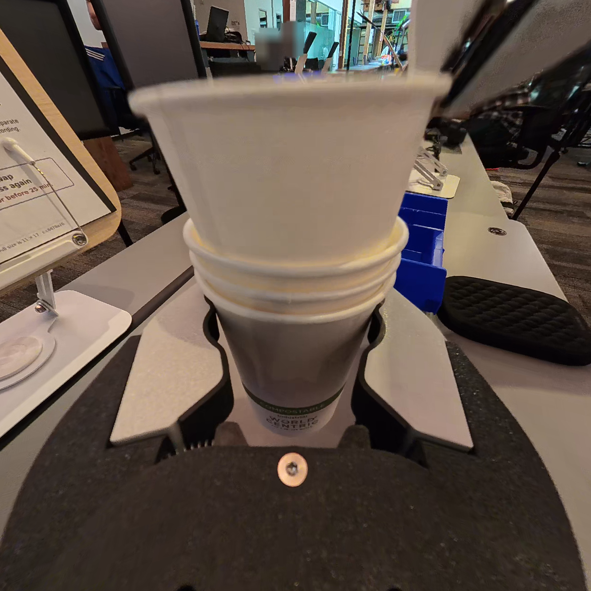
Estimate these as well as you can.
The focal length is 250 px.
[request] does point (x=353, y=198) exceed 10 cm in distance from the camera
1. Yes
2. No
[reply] 2.
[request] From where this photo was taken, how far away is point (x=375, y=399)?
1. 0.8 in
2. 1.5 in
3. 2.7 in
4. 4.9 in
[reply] 3.
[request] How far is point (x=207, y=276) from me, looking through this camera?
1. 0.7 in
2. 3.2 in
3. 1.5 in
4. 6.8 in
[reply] 2.
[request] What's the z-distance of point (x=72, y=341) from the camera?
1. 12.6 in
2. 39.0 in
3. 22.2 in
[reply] 1.
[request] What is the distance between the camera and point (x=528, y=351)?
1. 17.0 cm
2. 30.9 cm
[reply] 2.
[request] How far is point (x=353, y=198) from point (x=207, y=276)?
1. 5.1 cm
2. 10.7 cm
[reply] 1.
